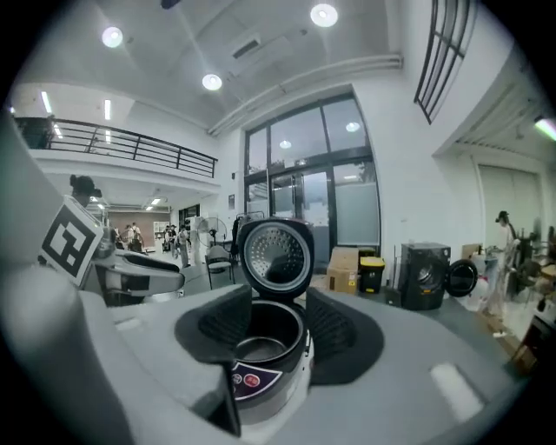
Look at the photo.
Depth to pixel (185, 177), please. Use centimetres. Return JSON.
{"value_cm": 312.5}
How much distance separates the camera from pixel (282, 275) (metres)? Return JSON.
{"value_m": 0.417}
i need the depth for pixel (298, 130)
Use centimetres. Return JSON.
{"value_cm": 305.2}
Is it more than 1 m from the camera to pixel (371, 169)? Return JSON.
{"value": true}
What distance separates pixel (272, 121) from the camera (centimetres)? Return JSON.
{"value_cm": 344.4}
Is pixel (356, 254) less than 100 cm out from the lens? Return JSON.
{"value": false}
